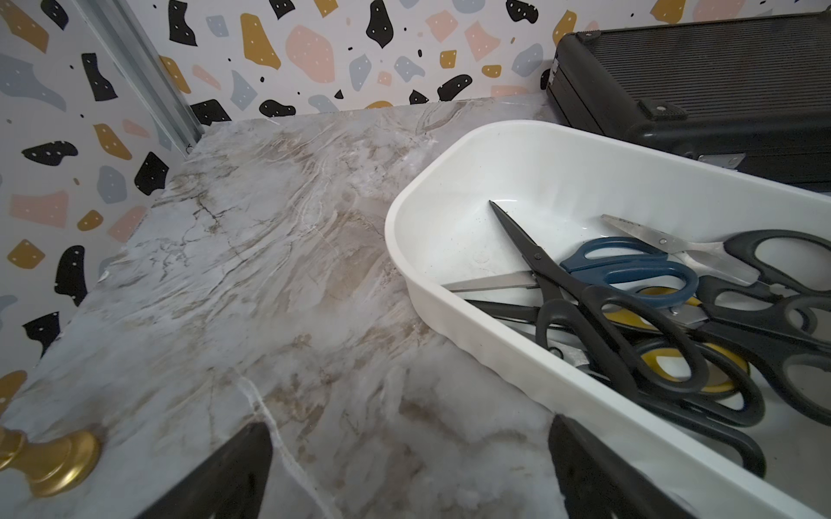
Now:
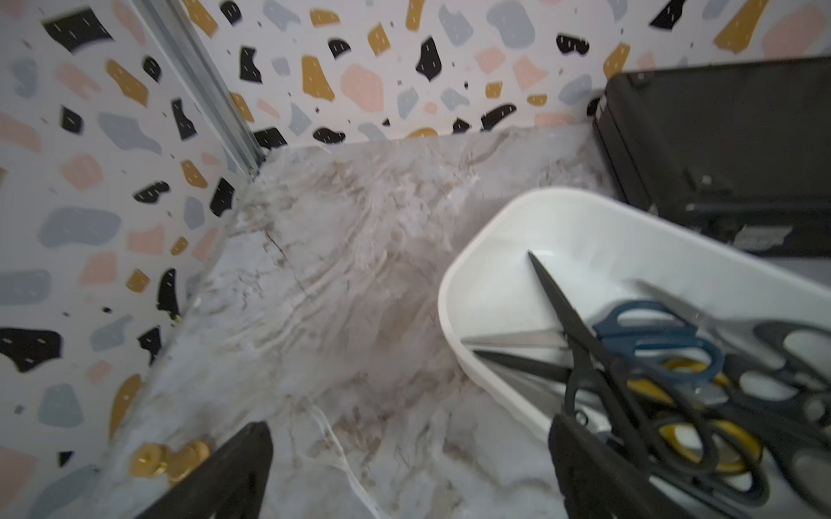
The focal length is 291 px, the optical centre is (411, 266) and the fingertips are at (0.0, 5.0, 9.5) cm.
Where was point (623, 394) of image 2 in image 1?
[598, 320]
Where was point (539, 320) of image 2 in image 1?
[503, 264]
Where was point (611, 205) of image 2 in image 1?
[569, 131]
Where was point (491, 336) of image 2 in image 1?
[453, 283]
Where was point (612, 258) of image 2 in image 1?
[575, 195]
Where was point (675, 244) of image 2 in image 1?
[638, 164]
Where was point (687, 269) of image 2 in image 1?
[653, 193]
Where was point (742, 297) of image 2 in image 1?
[710, 214]
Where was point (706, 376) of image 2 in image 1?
[681, 297]
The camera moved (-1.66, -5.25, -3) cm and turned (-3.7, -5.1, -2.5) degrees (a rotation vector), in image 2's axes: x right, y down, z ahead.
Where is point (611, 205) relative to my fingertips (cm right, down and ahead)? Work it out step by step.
Match in image 1: (569, 131)
Lens distortion: small
Without the rotation = (569, 131) rotated by (3.7, 5.1, 2.5) degrees = (617, 107)
Disparity in y = 107 − 205 = -98 px
Pixels from centre = 107 − 266 = -159 px
Depth = (focal length × move down − pixels from centre × move ahead) / disparity = (291 × (-5.25) − (-159) × (-3)) / (-98) = (-1527.75 − 477) / (-98) = -2004.75 / (-98) = 20.5 cm
Right of the camera ≈ 14.1 cm
Down from the camera ≈ -4.0 cm
Offset = (right, down, depth) − fingertips = (14.1, -4.0, 20.5) − (0.0, 5.0, 9.5) = (14.1, -9.0, 11.0) cm
Between the fingers? no
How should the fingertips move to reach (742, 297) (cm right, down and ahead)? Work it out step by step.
Match in image 1: (710, 214)
Lens distortion: small
Without the rotation = (710, 214) rotated by (3.7, 5.1, 2.5) degrees = (776, 203)
Disparity in y = 203 − 297 = -94 px
Pixels from centre = 203 − 266 = -63 px
Depth = (focal length × move down − pixels from centre × move ahead) / disparity = (291 × (-5.25) − (-63) × (-3)) / (-94) = (-1527.75 − 189) / (-94) = -1716.75 / (-94) = 18.3 cm
Right of the camera ≈ 20.9 cm
Down from the camera ≈ 1.8 cm
Offset = (right, down, depth) − fingertips = (20.9, 1.8, 18.3) − (0.0, 5.0, 9.5) = (20.9, -3.2, 8.8) cm
Between the fingers? no
